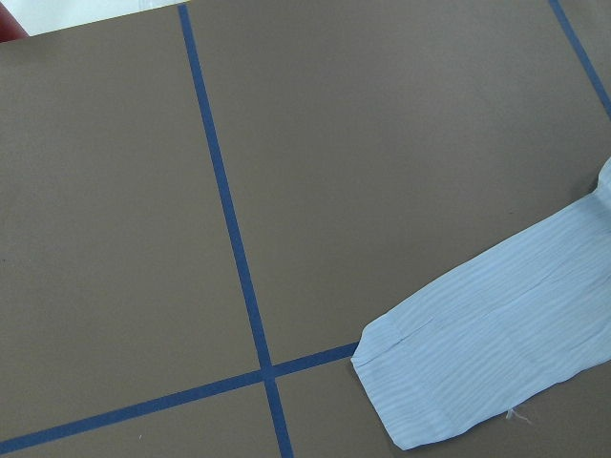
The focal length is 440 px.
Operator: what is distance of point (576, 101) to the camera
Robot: Point (576, 101) appears at a camera distance of 17.9 in.
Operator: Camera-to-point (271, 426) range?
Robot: The camera's distance to point (271, 426) comes out to 14.5 in.
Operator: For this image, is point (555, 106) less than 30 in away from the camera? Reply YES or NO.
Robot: YES
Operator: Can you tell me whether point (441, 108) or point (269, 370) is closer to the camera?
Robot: Between point (269, 370) and point (441, 108), the nearer to the camera turns out to be point (269, 370).
